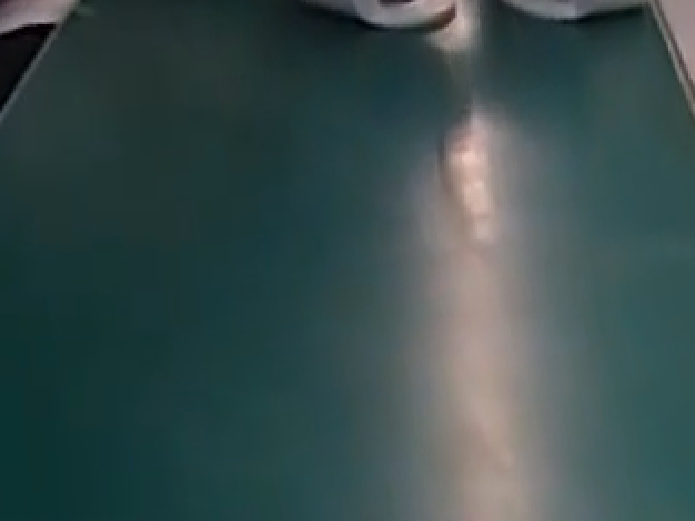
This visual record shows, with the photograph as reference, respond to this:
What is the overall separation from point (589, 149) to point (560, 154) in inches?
0.82

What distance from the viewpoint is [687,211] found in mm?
673

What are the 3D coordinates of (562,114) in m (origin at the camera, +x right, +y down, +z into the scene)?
(0.113, -0.076, 0.808)

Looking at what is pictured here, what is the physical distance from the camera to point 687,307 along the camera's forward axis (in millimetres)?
586

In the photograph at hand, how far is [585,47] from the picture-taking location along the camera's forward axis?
872 mm

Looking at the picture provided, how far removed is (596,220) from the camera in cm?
65.8

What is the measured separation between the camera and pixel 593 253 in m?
0.623

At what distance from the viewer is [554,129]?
786 millimetres

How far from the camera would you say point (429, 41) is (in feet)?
2.922

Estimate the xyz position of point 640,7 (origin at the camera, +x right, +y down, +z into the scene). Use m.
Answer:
(0.164, -0.141, 0.864)

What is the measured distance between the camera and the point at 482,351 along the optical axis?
0.618m

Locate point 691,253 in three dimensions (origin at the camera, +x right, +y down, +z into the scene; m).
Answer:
(0.142, -0.003, 0.632)

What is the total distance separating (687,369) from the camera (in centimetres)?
54.8
